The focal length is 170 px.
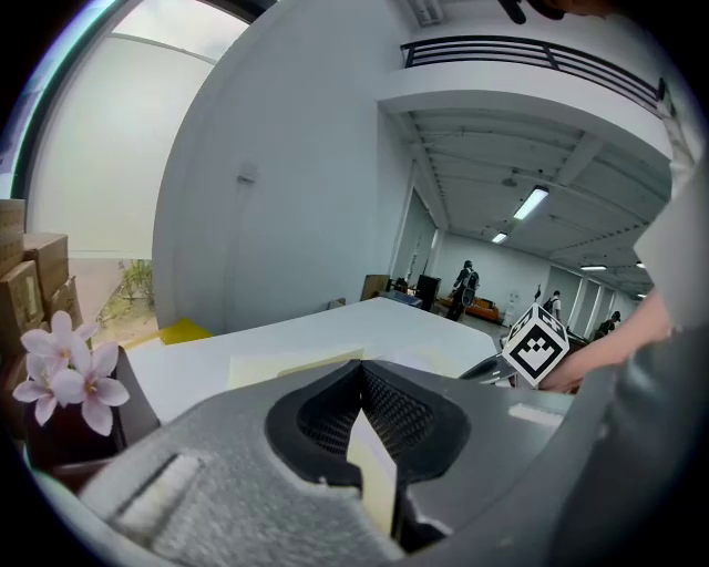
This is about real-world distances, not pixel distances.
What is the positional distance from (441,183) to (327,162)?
107.72 inches

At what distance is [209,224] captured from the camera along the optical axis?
0.583 metres

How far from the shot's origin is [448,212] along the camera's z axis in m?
4.019

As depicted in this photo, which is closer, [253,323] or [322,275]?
[253,323]

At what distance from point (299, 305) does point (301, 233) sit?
0.514 metres

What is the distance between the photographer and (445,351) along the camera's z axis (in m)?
0.447

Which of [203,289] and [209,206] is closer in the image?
[209,206]

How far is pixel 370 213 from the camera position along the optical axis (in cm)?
156.2

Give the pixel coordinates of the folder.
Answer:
(374, 475)

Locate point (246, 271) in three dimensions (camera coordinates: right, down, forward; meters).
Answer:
(-0.582, -0.048, 0.795)

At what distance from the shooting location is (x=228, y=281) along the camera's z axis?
728 mm

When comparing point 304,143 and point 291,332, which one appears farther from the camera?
point 304,143

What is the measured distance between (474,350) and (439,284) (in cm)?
306.2

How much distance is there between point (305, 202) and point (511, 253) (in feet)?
19.362

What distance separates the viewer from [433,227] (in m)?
4.457

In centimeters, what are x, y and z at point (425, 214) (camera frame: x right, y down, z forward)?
(162.3, -155.6, 358.1)

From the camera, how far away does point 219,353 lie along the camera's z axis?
25.4 cm

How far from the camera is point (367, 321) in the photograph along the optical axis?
57.4 cm
